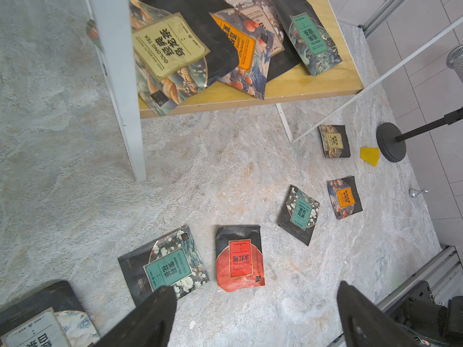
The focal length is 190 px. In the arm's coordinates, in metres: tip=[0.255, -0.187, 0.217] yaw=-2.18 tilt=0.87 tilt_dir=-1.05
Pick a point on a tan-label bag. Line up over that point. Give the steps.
Tan-label bag: pixel (170, 45)
Spot straight below the gripper: (192, 263)
Error right in the picture ~ -0.055 m
Error up in the picture ~ 0.156 m
Picture right, in the arm's axes = (cos(yaw), sin(yaw)) = (cos(-2.18), sin(-2.18)) = (-0.572, -0.820)
Picture up, in the arm's axes = (-sin(yaw), cos(yaw)) = (0.820, -0.572)
Move = error right * picture right + error up * picture up = -0.055 * (-0.572, -0.820) + 0.156 * (0.820, -0.572) = (0.159, -0.044) m
New position = tip + move = (0.255, -0.187) + (0.159, -0.044) = (0.414, -0.231) m
Length of the move = sqrt(0.159**2 + (-0.044)**2) = 0.165 m
Lined up already (within 0.02 m)? 0.165 >= 0.02, so no
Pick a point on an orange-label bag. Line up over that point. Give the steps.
Orange-label bag: pixel (243, 48)
Spot straight below the gripper: (192, 263)
Error right in the picture ~ 0.001 m
Error up in the picture ~ 0.180 m
Picture right, in the arm's axes = (cos(yaw), sin(yaw)) = (cos(-2.18), sin(-2.18)) = (-0.572, -0.820)
Picture up, in the arm's axes = (-sin(yaw), cos(yaw)) = (0.820, -0.572)
Move = error right * picture right + error up * picture up = 0.001 * (-0.572, -0.820) + 0.180 * (0.820, -0.572) = (0.147, -0.104) m
New position = tip + move = (0.255, -0.187) + (0.147, -0.104) = (0.402, -0.291) m
Length of the move = sqrt(0.147**2 + (-0.104)**2) = 0.180 m
Lined up already (within 0.02 m)? 0.180 >= 0.02, so no
